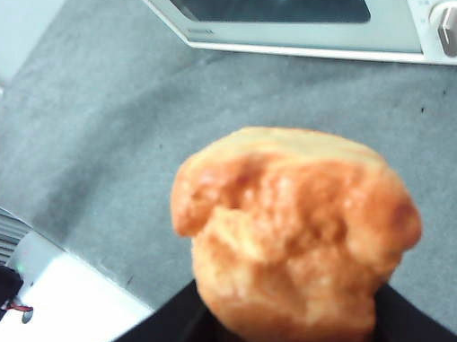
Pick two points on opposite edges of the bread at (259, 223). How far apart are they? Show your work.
True size ≈ 4.7 cm
Endpoints: (174, 183), (385, 282)
Size in pixels = √((385 − 174)² + (282 − 183)²) = 233 px
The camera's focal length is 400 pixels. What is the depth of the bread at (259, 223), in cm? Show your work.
Distance from the camera = focal length × true size / size in pixels = 400 × 4.7 / 233 = 8.1 cm
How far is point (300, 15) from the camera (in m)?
0.366
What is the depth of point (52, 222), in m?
0.534
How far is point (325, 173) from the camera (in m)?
0.078
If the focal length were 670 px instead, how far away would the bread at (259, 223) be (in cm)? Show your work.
Distance from the camera = focal length × true size / size in pixels = 670 × 4.7 / 233 = 13.5 cm
